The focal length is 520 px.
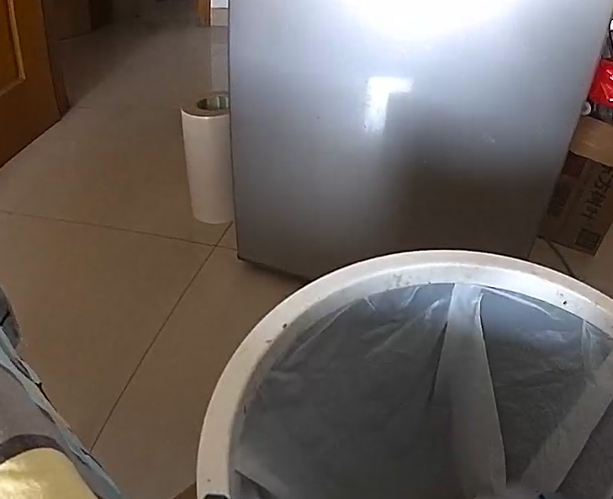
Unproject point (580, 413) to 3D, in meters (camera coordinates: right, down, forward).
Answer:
(0.162, 0.092, 0.264)

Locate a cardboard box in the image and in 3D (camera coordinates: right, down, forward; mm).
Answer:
(606, 185), at (601, -159, 932)

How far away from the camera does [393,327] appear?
280mm

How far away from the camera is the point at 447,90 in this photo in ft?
2.04

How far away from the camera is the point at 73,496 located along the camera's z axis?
131mm

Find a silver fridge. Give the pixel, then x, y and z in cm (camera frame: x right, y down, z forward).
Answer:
(430, 84), at (14.8, -21.5, 62.5)

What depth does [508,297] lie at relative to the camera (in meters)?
0.27

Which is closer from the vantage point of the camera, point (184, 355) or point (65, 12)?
point (184, 355)

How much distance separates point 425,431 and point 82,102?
5.743 ft

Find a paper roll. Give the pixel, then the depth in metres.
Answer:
[207,160], 0.986 metres

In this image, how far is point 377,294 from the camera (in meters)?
0.27

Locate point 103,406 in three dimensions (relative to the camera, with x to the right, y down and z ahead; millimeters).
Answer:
(-320, 226, 733)

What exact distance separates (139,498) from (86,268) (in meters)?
0.52

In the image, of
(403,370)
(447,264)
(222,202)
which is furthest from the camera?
(222,202)

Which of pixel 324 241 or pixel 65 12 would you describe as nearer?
pixel 324 241

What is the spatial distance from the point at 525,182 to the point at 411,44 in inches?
9.57

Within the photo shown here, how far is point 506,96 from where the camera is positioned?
59.9cm

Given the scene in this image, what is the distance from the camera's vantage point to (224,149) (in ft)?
3.19

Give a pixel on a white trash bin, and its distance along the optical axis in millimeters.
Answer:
(472, 286), 274 millimeters

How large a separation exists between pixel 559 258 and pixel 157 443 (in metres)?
0.87

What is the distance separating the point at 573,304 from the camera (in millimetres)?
254
